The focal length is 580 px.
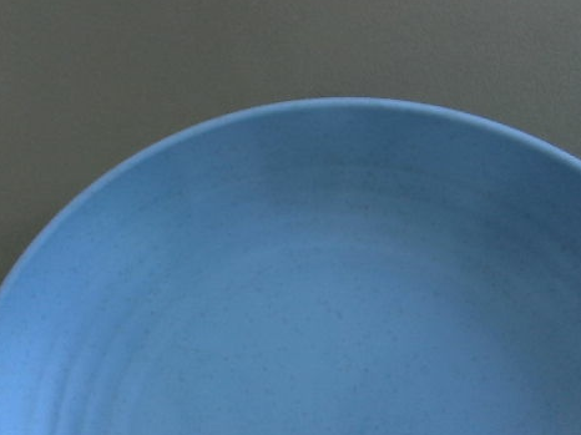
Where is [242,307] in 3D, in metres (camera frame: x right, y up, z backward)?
(-0.015, -0.029, -0.183)

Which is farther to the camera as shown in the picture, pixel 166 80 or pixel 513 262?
pixel 166 80

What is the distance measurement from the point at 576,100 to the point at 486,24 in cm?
3.5

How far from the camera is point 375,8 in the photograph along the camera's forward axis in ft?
0.603

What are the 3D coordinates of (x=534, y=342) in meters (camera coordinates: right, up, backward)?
(0.071, -0.036, -0.172)

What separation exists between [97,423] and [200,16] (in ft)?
0.451

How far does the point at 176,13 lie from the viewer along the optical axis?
0.629 feet

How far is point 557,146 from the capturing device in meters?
0.176

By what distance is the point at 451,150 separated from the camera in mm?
159

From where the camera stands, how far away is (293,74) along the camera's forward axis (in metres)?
0.186

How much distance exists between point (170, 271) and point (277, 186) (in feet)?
0.144

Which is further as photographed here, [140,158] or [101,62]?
[101,62]

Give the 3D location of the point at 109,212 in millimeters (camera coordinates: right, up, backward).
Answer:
(-54, 1, -168)

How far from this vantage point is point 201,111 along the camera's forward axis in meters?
0.189

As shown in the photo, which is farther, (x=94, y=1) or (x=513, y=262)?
(x=94, y=1)

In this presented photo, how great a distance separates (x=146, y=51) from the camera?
192 millimetres

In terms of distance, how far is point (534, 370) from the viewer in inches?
6.75

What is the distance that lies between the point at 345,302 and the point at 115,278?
0.072m

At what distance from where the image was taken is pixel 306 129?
0.163m

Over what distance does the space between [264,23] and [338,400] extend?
0.122 meters

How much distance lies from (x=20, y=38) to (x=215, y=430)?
15.0cm
